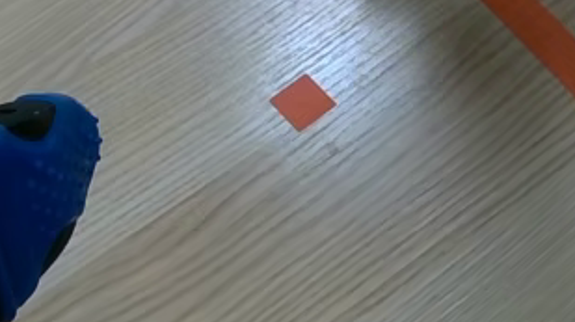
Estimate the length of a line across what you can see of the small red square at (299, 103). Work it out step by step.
Actual span ≈ 2.0 cm
Opposite edges: (286, 118), (318, 85)
Span in the image = √((318 − 286)² + (118 − 85)²) = 46 px
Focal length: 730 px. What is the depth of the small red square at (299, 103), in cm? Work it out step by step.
Distance from the camera = focal length × actual span / span in the image = 730 × 2.0 / 46 = 31.7 cm
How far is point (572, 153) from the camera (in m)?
0.29
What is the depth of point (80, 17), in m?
0.33
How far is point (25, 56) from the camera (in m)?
0.32
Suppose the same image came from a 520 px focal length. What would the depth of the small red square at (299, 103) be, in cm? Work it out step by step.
Distance from the camera = focal length × actual span / span in the image = 520 × 2.0 / 46 = 22.6 cm
